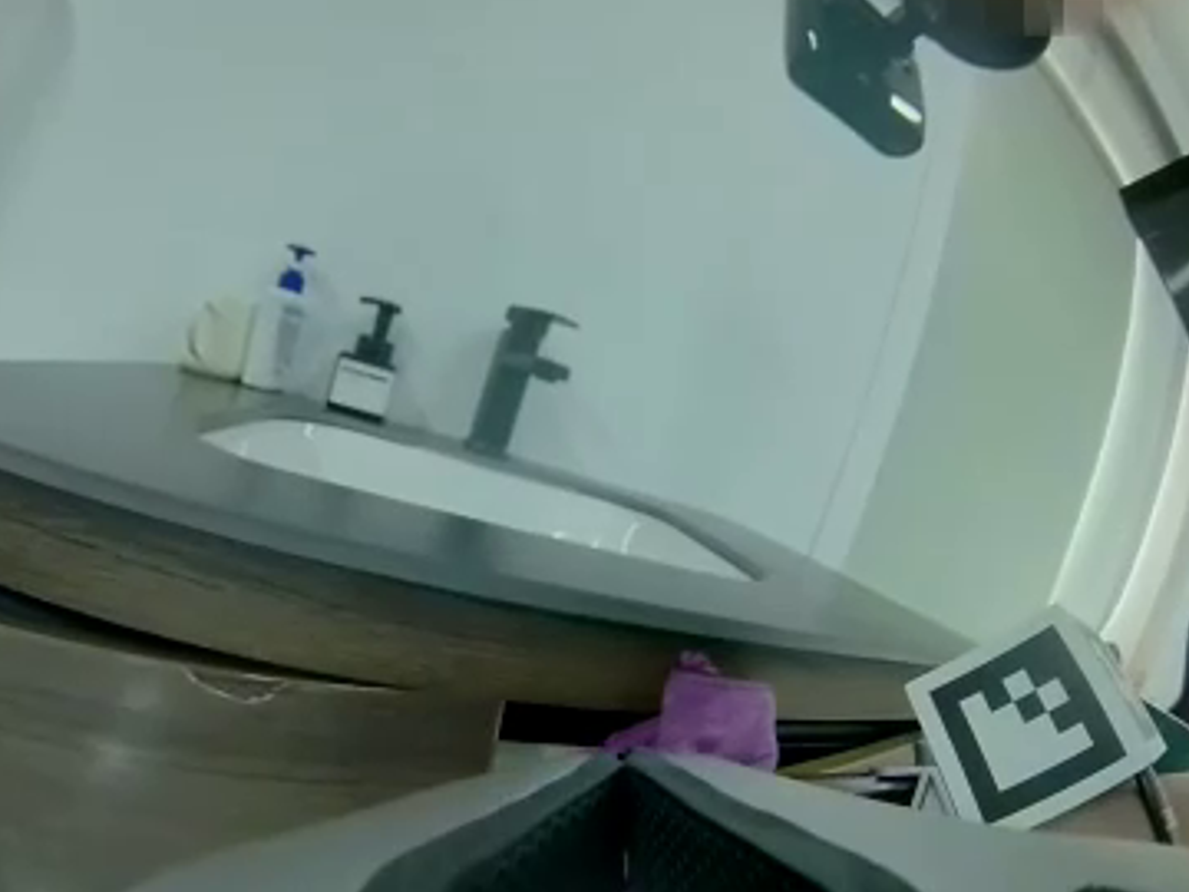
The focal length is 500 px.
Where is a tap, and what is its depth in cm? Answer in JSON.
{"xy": [513, 368], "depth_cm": 56.7}
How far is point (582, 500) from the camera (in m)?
0.619
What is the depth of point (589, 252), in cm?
64.5
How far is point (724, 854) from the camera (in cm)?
7.2
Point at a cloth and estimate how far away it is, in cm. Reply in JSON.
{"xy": [695, 711], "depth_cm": 22.6}
